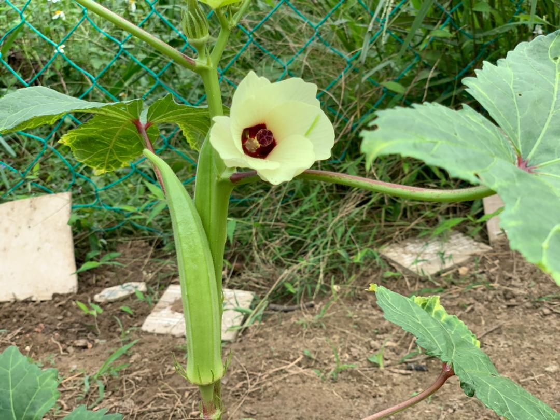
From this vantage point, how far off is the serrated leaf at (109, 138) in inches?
26.1 inches.

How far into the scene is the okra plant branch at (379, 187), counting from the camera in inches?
20.1 inches.

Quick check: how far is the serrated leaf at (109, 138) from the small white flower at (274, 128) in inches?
7.2 inches.

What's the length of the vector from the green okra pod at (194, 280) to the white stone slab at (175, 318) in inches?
22.9 inches.

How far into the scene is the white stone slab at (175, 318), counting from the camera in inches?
44.7 inches.

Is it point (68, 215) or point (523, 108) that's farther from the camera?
Point (68, 215).

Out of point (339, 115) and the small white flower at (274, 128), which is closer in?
The small white flower at (274, 128).

